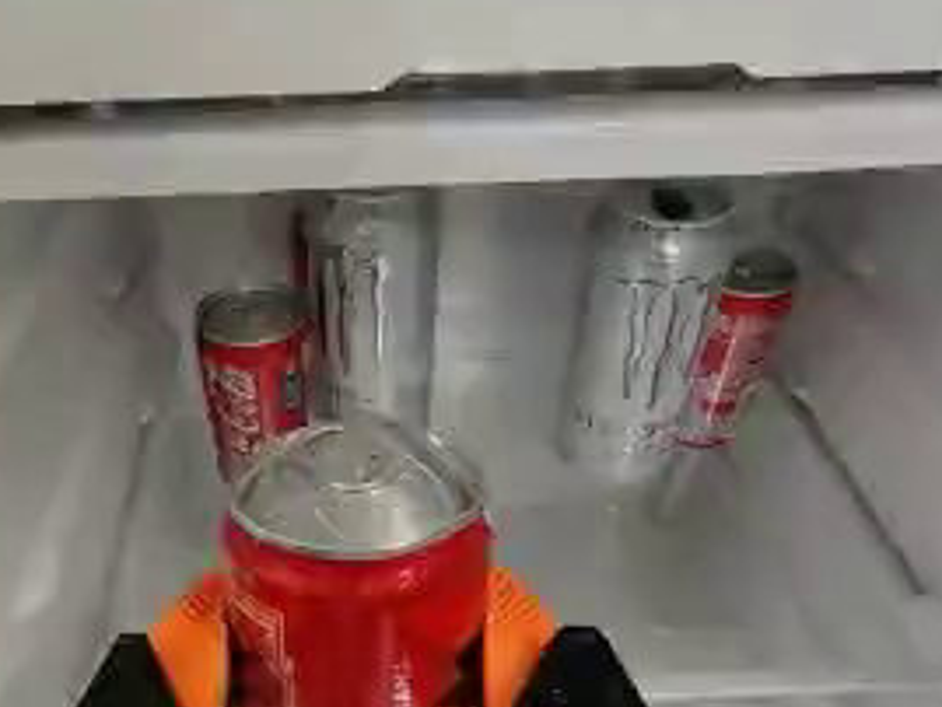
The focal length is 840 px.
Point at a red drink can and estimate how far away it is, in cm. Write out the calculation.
Pixel: (754, 295)
Edges: (690, 445), (776, 249)
Span in pixels = √((776 - 690)² + (445 - 249)²) = 214 px
True span ≈ 11.0 cm
Depth = focal length × true span / span in pixels = 840 × 11.0 / 214 = 43.2 cm
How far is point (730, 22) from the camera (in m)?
0.182
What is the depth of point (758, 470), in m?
0.532
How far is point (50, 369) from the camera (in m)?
0.336
